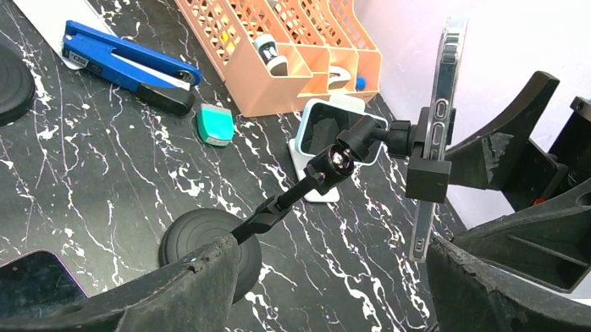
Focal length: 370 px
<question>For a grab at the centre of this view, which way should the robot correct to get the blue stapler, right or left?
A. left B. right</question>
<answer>A. left</answer>
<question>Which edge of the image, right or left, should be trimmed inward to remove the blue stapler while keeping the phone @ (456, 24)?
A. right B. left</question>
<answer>B. left</answer>
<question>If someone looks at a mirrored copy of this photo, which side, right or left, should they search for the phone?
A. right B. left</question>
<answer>B. left</answer>
